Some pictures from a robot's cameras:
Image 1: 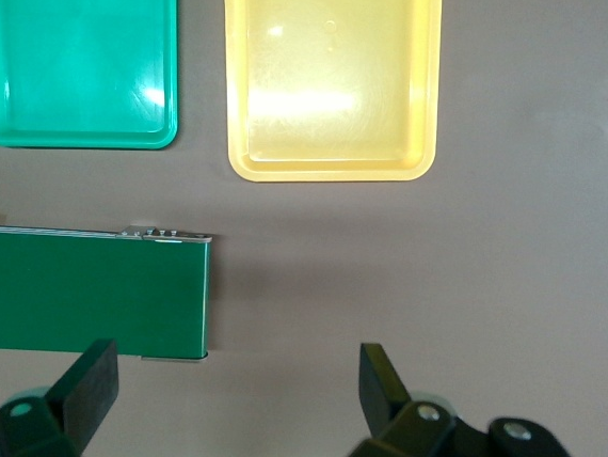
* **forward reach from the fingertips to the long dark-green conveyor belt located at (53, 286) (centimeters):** 33.4
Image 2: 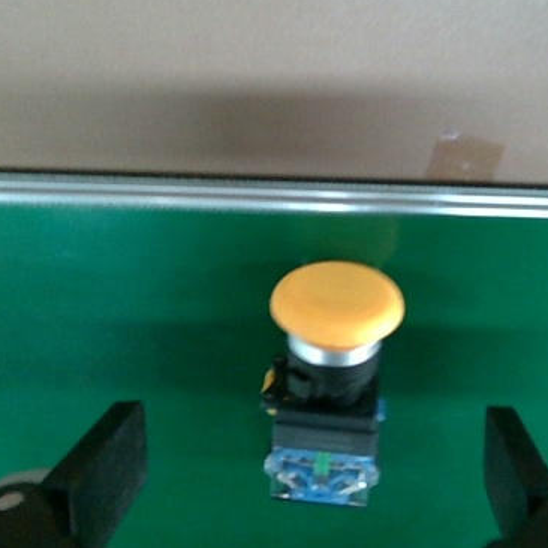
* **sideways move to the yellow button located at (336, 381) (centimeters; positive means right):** +0.4
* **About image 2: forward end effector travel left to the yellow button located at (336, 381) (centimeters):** 2.4
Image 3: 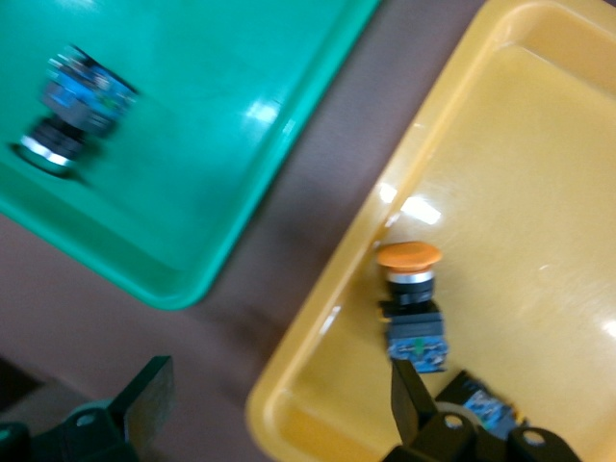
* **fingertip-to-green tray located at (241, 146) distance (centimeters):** 14.9
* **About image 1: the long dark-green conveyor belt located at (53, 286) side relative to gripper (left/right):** left
